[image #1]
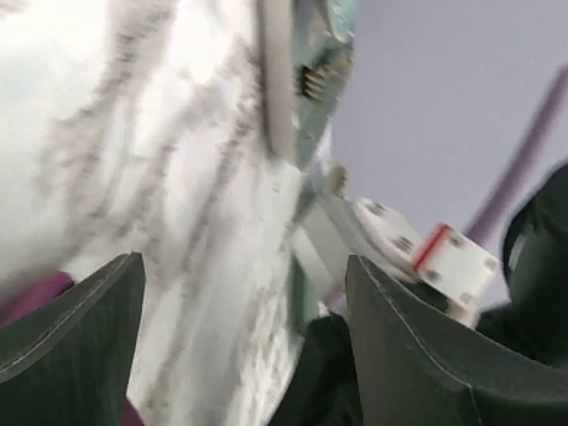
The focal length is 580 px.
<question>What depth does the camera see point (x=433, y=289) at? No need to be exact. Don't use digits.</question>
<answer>Nineteen centimetres.</answer>
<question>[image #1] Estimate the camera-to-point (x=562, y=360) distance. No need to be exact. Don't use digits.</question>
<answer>Twenty-three centimetres.</answer>
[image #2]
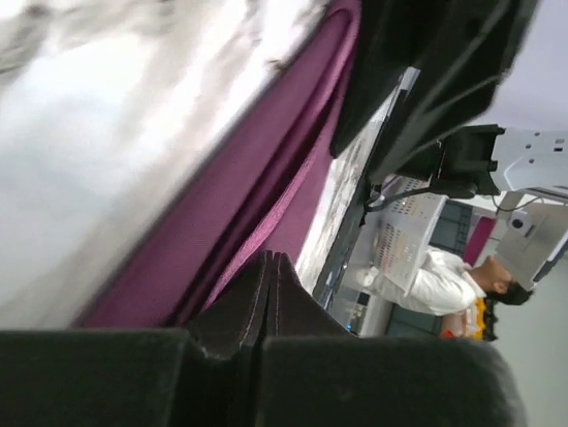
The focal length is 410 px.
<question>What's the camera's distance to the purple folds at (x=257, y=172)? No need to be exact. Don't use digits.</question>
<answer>Fourteen centimetres.</answer>
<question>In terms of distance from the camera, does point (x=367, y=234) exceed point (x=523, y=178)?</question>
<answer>Yes.</answer>
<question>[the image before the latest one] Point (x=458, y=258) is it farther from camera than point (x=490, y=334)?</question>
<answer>No.</answer>
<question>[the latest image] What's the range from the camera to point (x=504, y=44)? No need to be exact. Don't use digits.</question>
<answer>Nineteen centimetres.</answer>
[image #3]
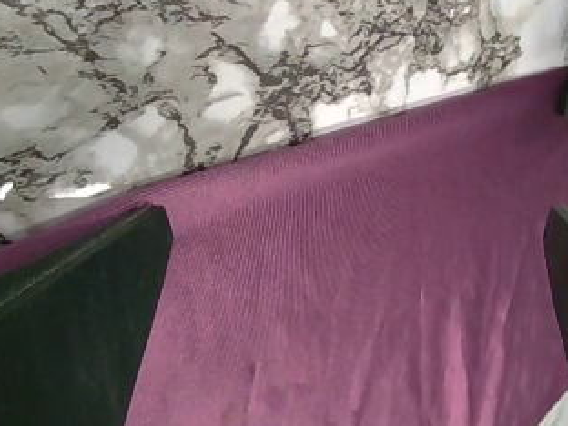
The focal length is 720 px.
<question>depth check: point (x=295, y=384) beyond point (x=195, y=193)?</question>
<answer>Yes.</answer>
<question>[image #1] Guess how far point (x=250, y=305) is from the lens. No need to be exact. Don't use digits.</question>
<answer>Thirty-five centimetres.</answer>
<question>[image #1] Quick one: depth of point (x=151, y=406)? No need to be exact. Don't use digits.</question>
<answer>Twenty-one centimetres.</answer>
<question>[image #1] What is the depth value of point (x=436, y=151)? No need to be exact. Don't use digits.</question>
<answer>Sixty-five centimetres.</answer>
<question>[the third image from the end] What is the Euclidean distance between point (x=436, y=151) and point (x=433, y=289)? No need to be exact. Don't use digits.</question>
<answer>Forty-nine centimetres.</answer>
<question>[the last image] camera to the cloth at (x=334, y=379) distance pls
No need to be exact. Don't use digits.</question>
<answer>Twenty-four centimetres.</answer>
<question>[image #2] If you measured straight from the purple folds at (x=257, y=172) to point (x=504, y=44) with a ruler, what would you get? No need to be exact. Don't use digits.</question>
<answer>Fourteen centimetres.</answer>
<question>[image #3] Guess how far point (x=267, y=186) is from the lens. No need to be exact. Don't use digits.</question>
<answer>Nineteen centimetres.</answer>
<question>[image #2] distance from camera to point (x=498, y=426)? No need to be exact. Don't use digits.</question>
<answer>Three centimetres.</answer>
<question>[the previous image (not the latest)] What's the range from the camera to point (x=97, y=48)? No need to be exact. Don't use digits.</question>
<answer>Seven centimetres.</answer>
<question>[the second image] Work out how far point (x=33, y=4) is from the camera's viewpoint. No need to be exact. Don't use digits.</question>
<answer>Six centimetres.</answer>
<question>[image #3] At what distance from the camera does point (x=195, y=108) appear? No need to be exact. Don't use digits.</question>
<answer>Sixteen centimetres.</answer>
